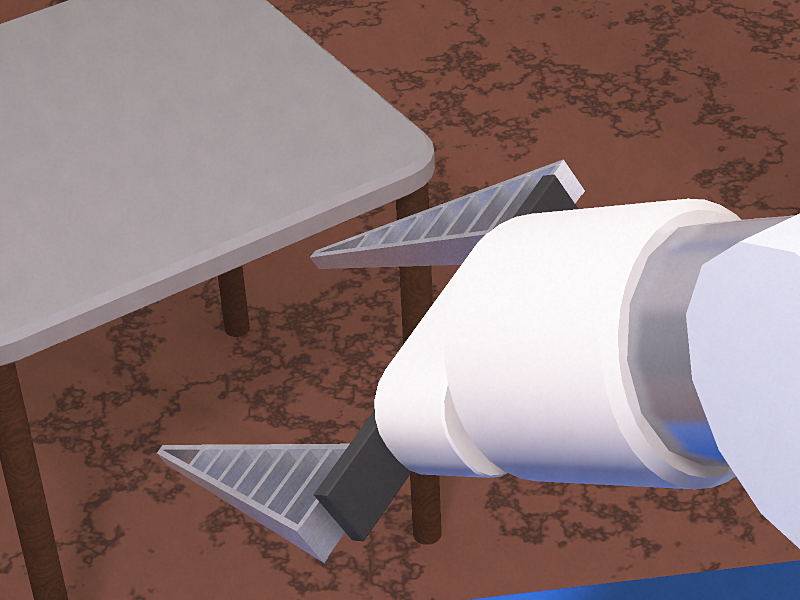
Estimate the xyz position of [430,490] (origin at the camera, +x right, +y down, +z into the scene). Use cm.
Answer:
(2.9, 18.1, 183.9)

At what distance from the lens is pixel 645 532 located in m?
1.887

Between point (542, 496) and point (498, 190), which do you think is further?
point (542, 496)

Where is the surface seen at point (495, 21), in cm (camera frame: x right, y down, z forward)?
(12.9, -37.7, 261.4)

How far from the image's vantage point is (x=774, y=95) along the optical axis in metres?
2.452

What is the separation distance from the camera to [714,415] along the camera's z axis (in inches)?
17.77

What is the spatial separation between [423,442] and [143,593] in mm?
1375

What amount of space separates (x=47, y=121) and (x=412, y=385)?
118.8 centimetres

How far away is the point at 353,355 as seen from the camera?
210.3 centimetres

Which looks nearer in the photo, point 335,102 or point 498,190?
point 498,190

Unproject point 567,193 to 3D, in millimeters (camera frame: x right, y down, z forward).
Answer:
(51, -32, 587)

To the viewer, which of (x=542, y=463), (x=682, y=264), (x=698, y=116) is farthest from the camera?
(x=698, y=116)

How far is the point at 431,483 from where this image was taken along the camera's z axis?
1.833m

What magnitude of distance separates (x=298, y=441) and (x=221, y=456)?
4.666ft

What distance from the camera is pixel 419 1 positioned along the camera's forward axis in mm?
2661

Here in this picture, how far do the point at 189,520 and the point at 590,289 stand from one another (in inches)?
58.65

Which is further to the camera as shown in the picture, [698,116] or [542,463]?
[698,116]

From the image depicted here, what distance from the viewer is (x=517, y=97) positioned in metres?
2.472

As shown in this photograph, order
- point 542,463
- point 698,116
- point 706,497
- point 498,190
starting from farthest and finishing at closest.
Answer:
1. point 698,116
2. point 706,497
3. point 498,190
4. point 542,463

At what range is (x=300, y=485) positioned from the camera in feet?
1.806

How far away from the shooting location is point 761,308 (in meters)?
0.417

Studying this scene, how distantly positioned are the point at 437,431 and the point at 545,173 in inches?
4.61

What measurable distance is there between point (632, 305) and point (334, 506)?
107 mm
